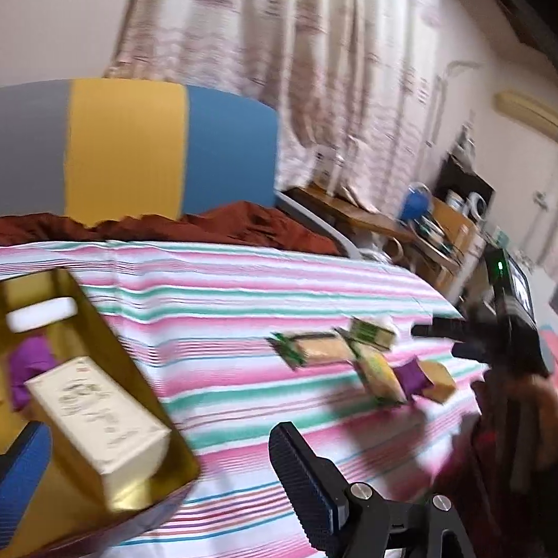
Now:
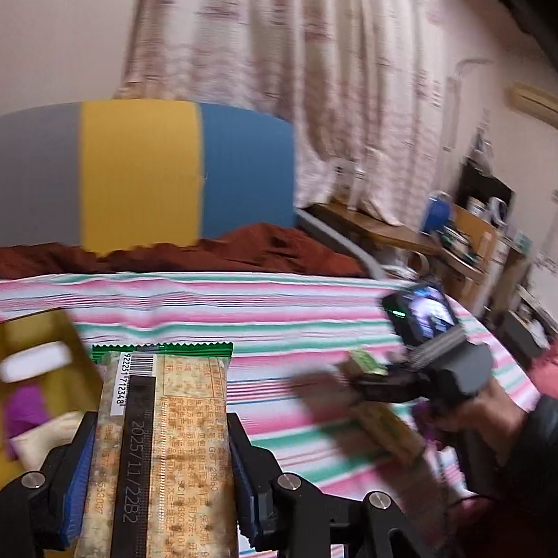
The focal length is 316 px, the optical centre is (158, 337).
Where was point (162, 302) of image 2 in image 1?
[153, 268]
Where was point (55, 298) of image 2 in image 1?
[50, 263]
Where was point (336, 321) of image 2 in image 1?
[315, 293]
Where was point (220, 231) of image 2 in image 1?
[203, 208]
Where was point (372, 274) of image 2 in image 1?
[349, 255]
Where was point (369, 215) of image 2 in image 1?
[347, 200]
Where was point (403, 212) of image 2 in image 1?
[380, 201]
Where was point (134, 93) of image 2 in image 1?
[124, 72]
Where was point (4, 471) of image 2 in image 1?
[7, 424]
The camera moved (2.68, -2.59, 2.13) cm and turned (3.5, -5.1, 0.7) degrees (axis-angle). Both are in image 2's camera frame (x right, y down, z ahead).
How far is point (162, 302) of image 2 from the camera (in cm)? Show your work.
Match in image 1: (153, 268)
Lens distortion: small
With the camera's turn undone = (153, 268) rotated by (-3.5, 5.1, -0.7) degrees = (180, 288)
Shift in x = 180 − 162 = 18 px
Pixels from centre = 180 − 158 = 22 px
Depth = (focal length × move right − pixels from centre × move ahead) ÷ shift = (316 × 2.68 − 22 × 2.13) ÷ 18 = (846.88 − 46.86) ÷ 18 = 800.02 ÷ 18 = 44.4 cm
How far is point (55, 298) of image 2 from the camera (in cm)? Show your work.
Match in image 1: (50, 263)
Lens distortion: too large to triangulate
Estimated depth ≈ 44.7 cm
